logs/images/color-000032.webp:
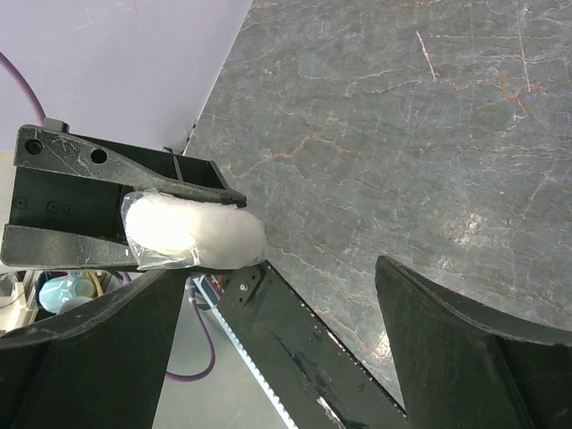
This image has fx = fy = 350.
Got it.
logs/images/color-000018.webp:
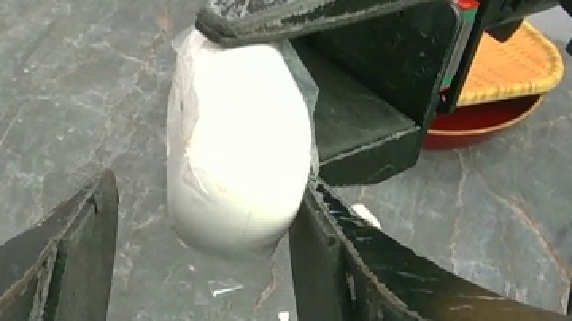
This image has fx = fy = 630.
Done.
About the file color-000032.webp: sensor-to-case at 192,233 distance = 0.127 meters
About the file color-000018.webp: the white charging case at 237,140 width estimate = 0.029 meters
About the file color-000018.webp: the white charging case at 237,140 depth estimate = 0.114 meters
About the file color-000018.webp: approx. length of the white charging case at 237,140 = 0.042 meters
